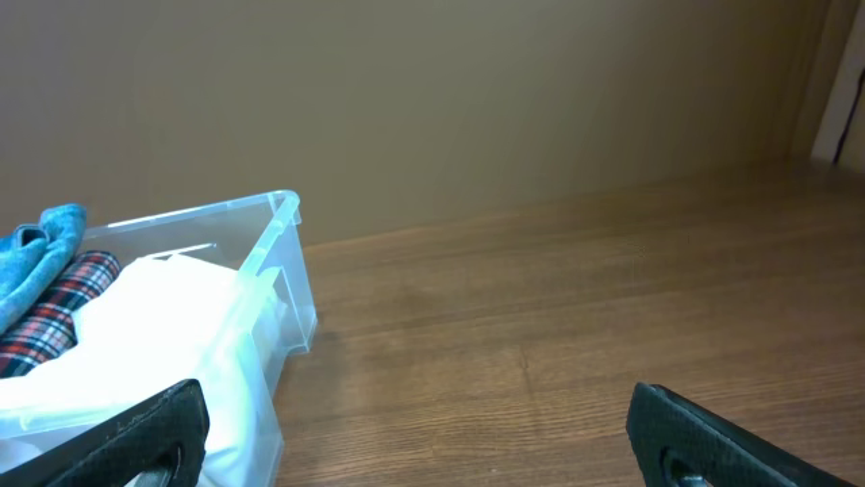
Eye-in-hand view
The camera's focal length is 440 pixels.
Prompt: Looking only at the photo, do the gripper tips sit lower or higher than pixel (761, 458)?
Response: Higher.

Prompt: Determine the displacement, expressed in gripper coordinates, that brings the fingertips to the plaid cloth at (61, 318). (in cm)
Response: left 28.3, down 12.0, forward 20.4

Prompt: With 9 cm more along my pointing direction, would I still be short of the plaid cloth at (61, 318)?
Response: Yes.

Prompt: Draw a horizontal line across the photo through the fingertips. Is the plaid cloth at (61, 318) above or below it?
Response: Above.

